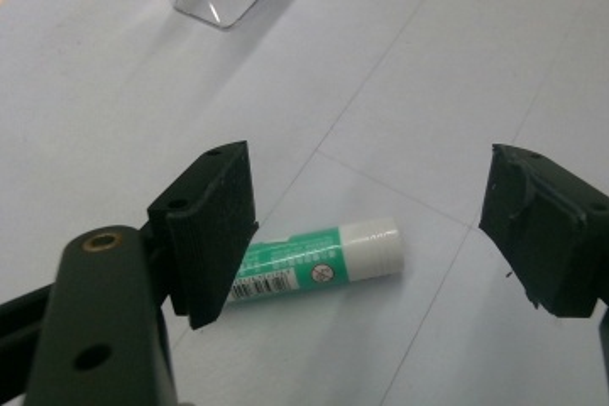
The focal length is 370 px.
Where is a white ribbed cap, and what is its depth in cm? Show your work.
Pixel: (371, 242)
Edge pixels: (343, 254), (402, 243)
Size in pixels = sqrt((402 - 343)**2 + (254 - 243)**2) = 60 px
Actual size ~ 2.6 cm
Distance = focal length * actual size / size in pixels = 370 * 2.6 / 60 = 16.0 cm
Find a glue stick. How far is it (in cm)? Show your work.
Pixel: (339, 256)
Edge pixels: (308, 234), (318, 288)
Size in pixels = sqrt((318 - 308)**2 + (288 - 234)**2) = 55 px
Actual size ~ 2.5 cm
Distance = focal length * actual size / size in pixels = 370 * 2.5 / 55 = 16.8 cm
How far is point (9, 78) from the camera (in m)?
0.26
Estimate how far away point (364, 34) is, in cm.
23.9
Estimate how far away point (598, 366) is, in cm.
15.2
